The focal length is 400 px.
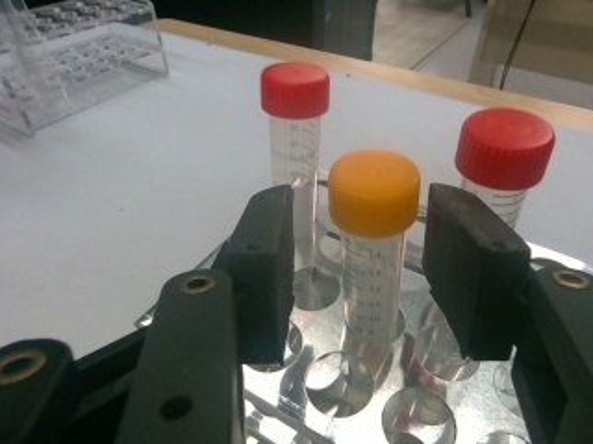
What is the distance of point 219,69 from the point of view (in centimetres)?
46.5

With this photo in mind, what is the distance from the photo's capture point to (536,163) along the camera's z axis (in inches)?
3.41

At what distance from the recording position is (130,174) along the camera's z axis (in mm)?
315

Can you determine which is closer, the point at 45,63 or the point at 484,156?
the point at 484,156

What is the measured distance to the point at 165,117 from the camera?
0.382 meters

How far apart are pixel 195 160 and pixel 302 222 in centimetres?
20.9

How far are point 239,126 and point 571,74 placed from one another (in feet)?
4.443

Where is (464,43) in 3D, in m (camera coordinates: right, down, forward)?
(1.092, -1.165, 2.526)

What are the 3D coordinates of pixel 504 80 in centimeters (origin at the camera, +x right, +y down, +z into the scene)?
(74.2, -50.5, 136.8)

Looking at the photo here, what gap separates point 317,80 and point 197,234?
17.0cm

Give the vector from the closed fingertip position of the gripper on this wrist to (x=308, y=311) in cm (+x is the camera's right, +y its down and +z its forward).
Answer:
(-1.5, 2.1, 1.4)

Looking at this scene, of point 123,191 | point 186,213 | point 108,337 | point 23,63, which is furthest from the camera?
point 23,63

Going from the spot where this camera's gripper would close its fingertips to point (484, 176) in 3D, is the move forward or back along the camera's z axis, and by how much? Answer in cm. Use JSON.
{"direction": "back", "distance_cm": 3.1}

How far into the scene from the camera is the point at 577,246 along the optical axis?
0.242m

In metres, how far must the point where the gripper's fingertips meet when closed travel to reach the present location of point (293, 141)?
0.041

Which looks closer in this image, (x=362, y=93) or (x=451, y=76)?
(x=362, y=93)

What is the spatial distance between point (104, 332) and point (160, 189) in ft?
0.387

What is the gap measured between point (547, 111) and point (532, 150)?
0.410 m

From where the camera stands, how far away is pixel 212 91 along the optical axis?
42.1 cm

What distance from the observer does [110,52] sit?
0.412 m

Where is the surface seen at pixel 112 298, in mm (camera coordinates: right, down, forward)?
(-100, 42, 229)

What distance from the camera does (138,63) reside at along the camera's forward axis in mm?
455

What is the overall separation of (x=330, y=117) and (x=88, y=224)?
0.220 meters

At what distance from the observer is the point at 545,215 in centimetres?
26.4

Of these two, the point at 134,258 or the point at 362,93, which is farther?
the point at 362,93

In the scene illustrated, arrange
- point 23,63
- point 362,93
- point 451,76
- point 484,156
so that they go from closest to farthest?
point 484,156
point 23,63
point 362,93
point 451,76

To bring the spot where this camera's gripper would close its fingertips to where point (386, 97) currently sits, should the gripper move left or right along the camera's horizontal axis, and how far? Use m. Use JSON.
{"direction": "right", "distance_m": 0.073}
